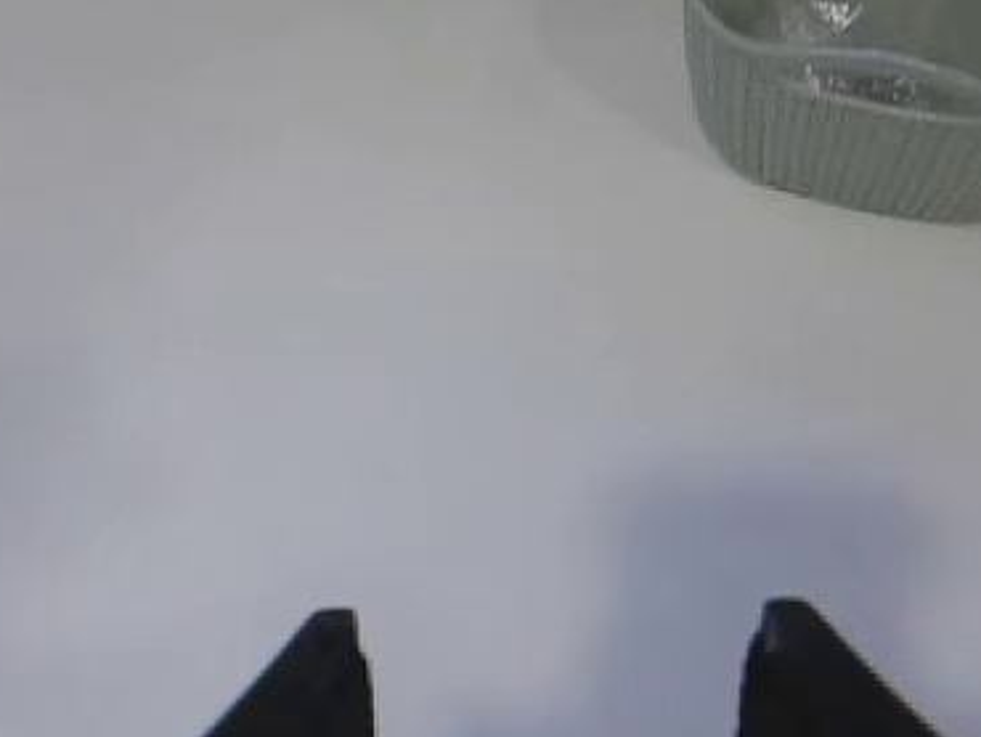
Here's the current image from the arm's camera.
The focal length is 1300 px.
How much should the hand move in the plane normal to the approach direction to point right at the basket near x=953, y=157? 144 mm to the right / 46 mm down.
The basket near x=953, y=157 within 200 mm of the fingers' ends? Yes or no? No.
